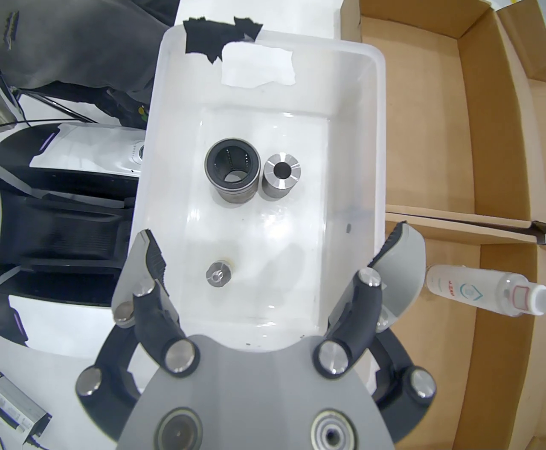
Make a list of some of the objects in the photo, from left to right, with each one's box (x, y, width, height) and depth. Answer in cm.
white plastic bin: [133, 26, 253, 325], 24.8 cm
black cylindrical bearing: [205, 138, 56, 65], 23.6 cm
silver metal cylinder: [206, 260, 26, 27], 19.6 cm
silver metal cylinder: [262, 153, 39, 46], 21.6 cm

